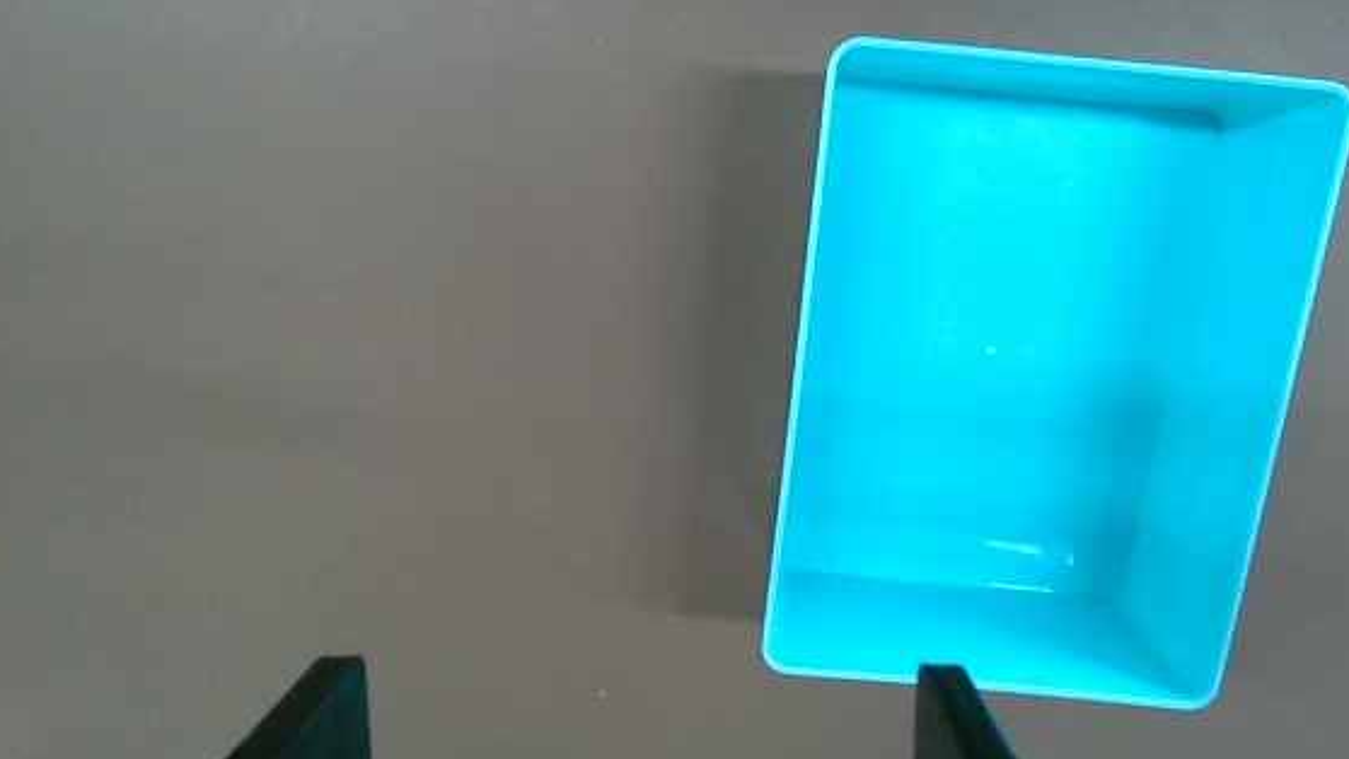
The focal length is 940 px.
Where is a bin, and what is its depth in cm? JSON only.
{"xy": [1277, 390], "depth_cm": 45.6}
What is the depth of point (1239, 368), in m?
0.49
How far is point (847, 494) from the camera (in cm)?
57.8
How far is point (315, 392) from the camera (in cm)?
57.2
